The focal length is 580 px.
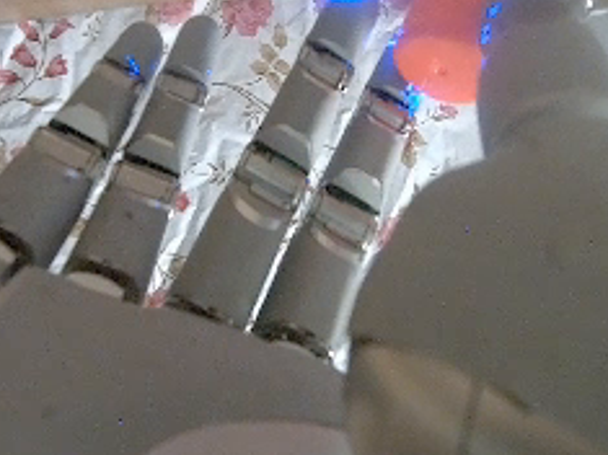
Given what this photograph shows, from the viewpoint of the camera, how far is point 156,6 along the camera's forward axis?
22.63 inches

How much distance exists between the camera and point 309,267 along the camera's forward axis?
0.115 meters

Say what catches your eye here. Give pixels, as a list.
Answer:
- orange cap (456, 9)

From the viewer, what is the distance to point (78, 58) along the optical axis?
1.795 ft

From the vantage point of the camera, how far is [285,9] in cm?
63.4

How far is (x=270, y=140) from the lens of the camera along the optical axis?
0.122m

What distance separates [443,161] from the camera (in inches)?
27.48

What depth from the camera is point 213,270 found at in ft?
0.354
